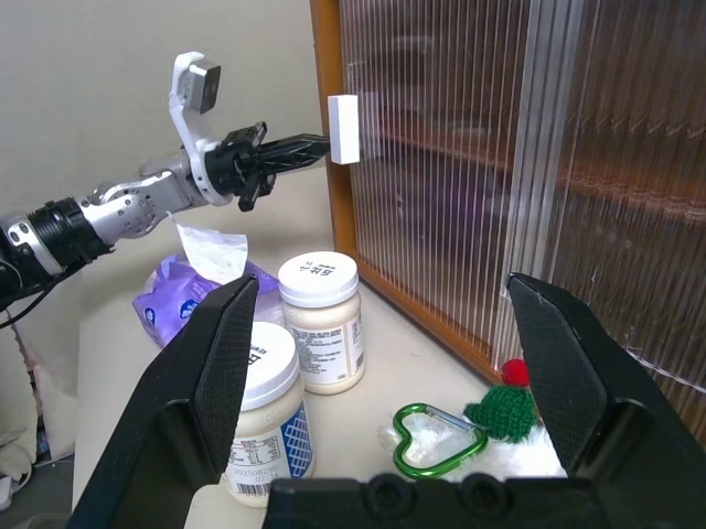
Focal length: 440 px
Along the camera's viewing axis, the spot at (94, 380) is 33 cm out.
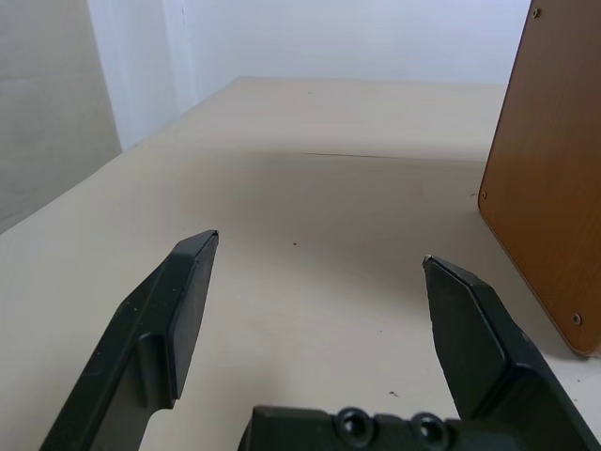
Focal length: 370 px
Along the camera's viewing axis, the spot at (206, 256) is 9 cm out.
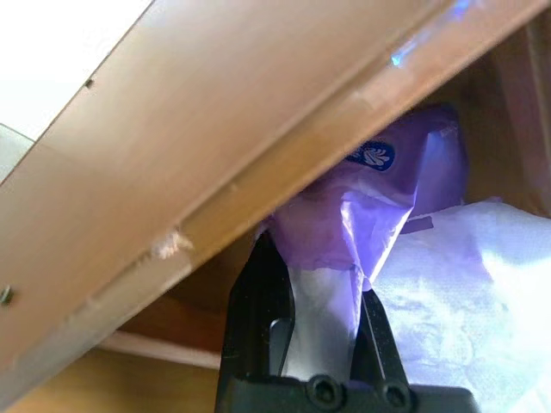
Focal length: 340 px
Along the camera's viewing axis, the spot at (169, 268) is 7 cm out.
